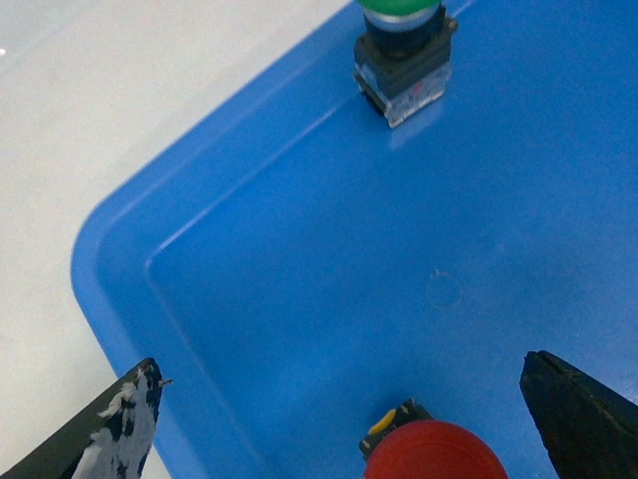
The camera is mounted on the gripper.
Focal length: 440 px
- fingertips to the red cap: right: 2.3 centimetres, down: 3.1 centimetres, back: 0.4 centimetres
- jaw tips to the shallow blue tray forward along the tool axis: 10.5 centimetres
